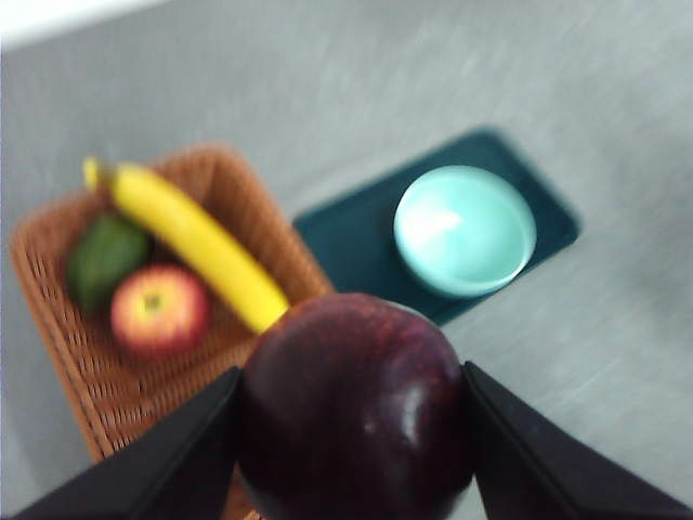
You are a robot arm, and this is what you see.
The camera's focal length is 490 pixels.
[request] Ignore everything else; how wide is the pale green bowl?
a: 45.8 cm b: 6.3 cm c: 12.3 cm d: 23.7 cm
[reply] c
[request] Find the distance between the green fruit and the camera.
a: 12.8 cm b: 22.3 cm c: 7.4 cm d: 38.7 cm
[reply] d
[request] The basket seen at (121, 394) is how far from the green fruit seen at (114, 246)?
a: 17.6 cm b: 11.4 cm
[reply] b
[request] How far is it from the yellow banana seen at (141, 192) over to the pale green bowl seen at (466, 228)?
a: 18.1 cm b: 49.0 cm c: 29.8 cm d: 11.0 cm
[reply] c
